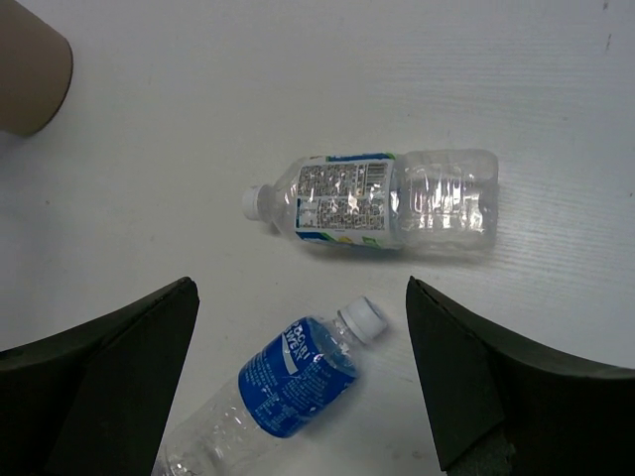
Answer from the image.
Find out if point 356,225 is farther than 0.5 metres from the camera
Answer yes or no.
no
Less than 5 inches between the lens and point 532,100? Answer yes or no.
no
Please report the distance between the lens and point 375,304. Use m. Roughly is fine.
Along the camera's viewing axis, point 375,304 is 0.31 metres out.
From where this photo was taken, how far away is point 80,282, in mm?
Measured from the camera, point 80,282 is 456 millimetres away.
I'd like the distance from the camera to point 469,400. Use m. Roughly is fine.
Seen from the camera, point 469,400 lies at a depth of 0.09 metres.
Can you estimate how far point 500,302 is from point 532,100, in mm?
The direct distance between point 532,100 and point 500,302 works out to 155 millimetres.
